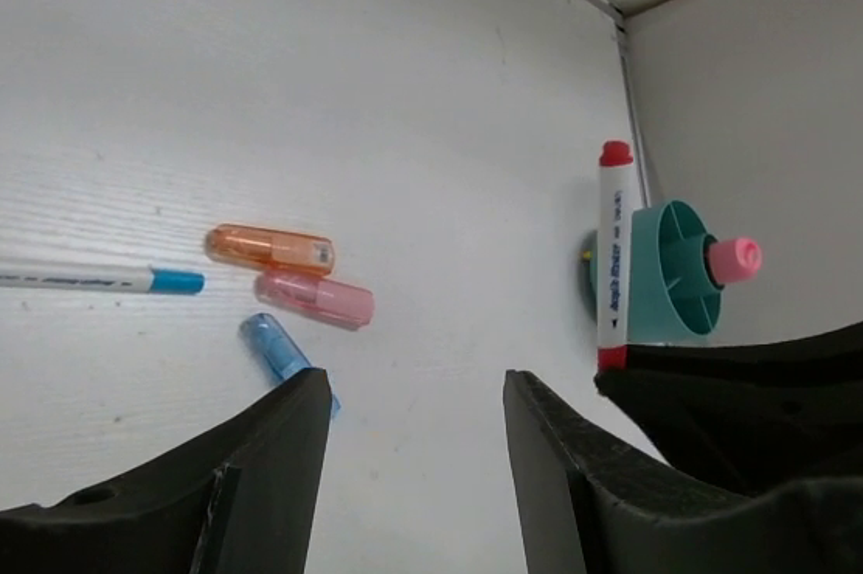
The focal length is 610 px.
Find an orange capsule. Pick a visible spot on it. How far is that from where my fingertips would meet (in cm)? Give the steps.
Where the fingertips would meet: at (414, 382), depth ≈ 14.9 cm
Orange capsule: at (253, 245), depth ≈ 38.2 cm
Ahead = object depth - fingertip depth = 38.2 - 14.9 = 23.3 cm
Right of the fingertips ≈ -11.1 cm
Down from the fingertips ≈ -6.0 cm
Straight-line distance = √(ahead² + right² + down²) = √(23.3² + (-11.1)² + (-6.0)²) = 26.5 cm
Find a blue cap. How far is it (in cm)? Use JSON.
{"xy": [174, 283], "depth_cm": 34.8}
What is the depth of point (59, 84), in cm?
32.8
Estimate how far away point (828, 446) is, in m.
0.232
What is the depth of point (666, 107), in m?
0.856
